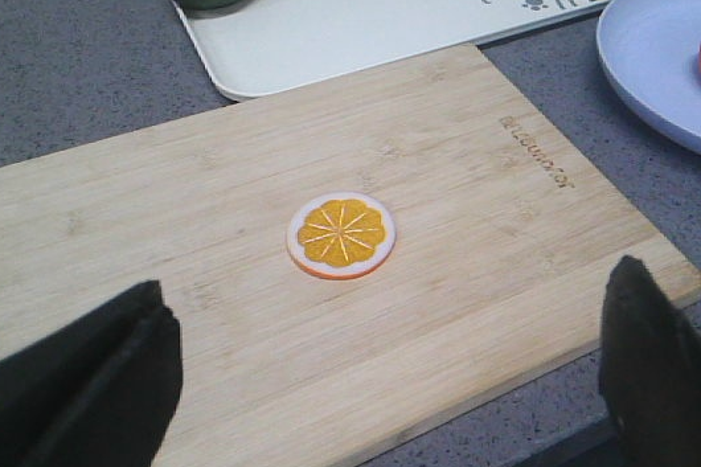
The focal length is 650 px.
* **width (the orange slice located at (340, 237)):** 56 millimetres
